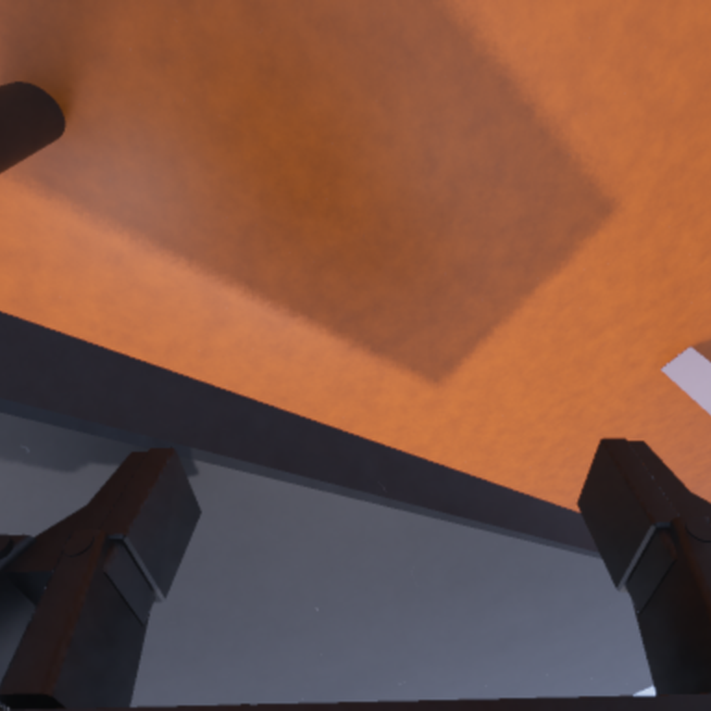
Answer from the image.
Q: How far away does point [41, 360] sit from the point where this was shot? (Unit: millimeters) Format: JSON
A: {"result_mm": 100}
Q: Follow the gripper's pointing line: does it get within 40 millimetres of point [41, 360]? Format: JSON
A: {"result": false}
Q: From the fingertips, how far forward (along the gripper axis) is point [99, 399]? (Unit: millimeters) Format: JSON
A: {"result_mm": 11}
